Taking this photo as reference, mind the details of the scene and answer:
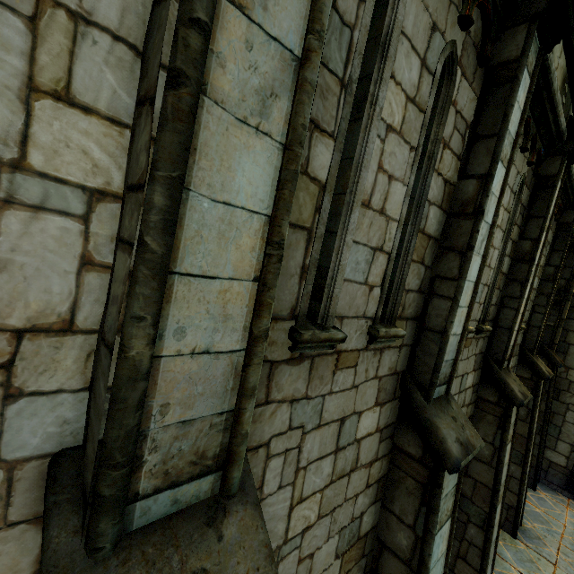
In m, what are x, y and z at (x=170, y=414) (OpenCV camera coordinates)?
(-0.47, 0.51, 1.15)

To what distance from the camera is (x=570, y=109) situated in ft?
15.6

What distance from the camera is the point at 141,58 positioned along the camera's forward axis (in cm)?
108

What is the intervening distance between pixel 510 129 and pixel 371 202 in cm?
208

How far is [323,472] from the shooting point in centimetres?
243

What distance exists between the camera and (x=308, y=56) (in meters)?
1.18

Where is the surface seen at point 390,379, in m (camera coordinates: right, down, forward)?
(1.09, 0.97, 3.01)

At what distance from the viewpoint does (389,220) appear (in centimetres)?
238

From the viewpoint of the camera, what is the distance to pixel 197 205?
104cm

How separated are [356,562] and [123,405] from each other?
3536mm

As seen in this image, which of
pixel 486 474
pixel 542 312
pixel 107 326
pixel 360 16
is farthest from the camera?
pixel 542 312

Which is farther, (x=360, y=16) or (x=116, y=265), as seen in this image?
(x=360, y=16)

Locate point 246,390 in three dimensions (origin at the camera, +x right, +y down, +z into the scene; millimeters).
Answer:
(-191, 486, 1346)

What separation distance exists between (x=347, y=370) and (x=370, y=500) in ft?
5.82

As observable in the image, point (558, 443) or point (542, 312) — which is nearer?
point (542, 312)

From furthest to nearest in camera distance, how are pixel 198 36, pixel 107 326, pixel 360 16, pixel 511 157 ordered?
pixel 511 157 > pixel 360 16 > pixel 107 326 > pixel 198 36

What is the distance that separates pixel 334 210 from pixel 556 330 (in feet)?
39.7

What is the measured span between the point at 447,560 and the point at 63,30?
534 centimetres

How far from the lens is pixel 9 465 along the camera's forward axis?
1.08m

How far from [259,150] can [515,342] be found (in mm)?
6431

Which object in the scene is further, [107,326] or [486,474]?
[486,474]

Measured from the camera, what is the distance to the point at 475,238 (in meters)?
2.89

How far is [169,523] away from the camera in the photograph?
1231 millimetres
